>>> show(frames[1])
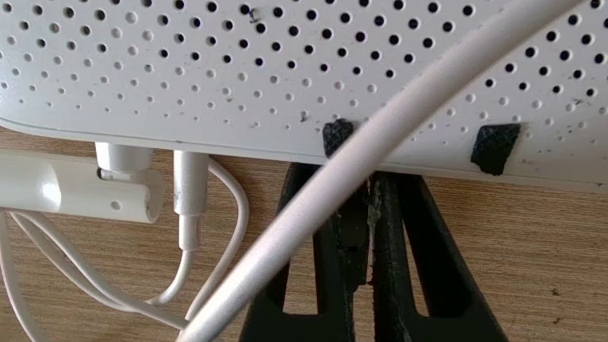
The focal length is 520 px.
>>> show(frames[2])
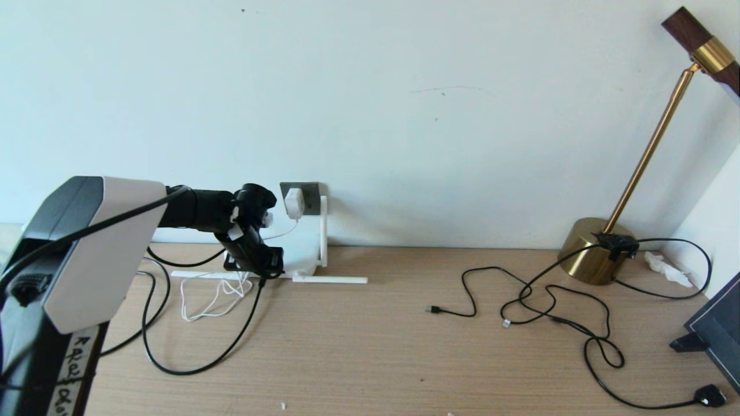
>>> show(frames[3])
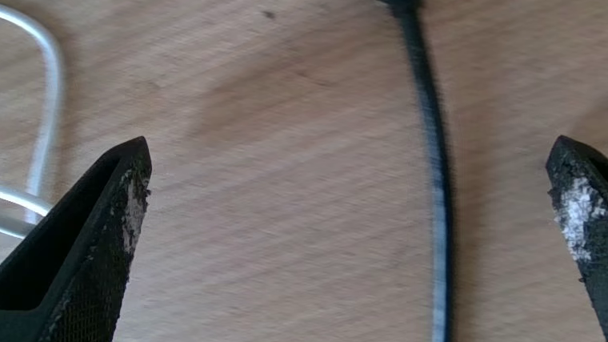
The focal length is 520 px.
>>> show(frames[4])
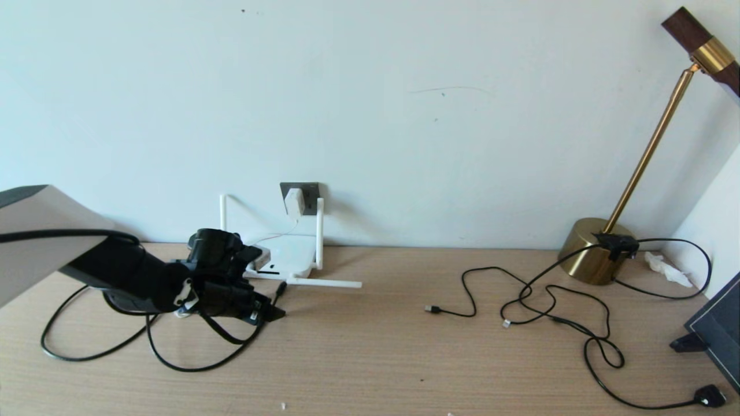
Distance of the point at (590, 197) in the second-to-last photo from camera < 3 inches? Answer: nope
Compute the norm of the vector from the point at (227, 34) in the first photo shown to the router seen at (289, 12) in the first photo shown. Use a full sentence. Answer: The Euclidean distance from the point at (227, 34) in the first photo shown to the router seen at (289, 12) in the first photo shown measures 0.5 inches.
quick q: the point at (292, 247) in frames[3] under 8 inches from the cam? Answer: yep
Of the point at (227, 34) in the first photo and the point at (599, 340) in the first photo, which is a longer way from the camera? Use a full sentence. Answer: Between the point at (227, 34) in the first photo and the point at (599, 340) in the first photo, the object deeper in the scene is the point at (599, 340) in the first photo.
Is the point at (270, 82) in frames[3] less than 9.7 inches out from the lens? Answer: yep
